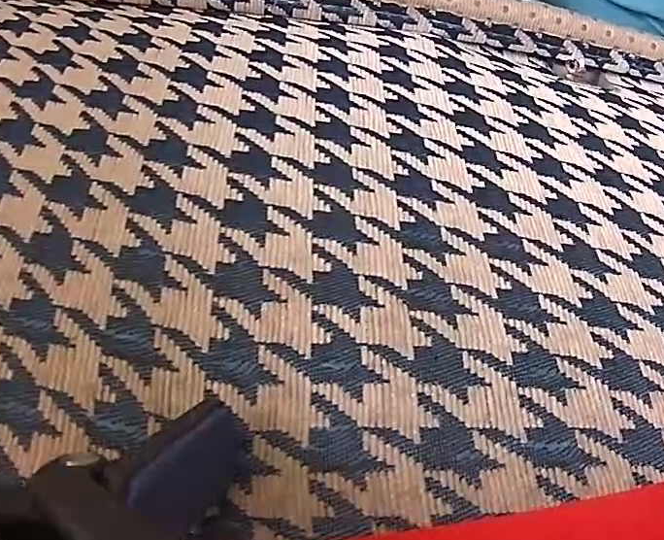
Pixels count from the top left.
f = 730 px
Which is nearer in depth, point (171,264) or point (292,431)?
Point (292,431)

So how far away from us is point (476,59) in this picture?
30.1 centimetres

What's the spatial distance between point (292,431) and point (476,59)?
20.7 centimetres

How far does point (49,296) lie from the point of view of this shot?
16.5 centimetres

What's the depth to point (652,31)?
33.6 centimetres

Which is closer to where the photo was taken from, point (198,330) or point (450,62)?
Point (198,330)

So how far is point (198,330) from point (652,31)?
29.5 centimetres

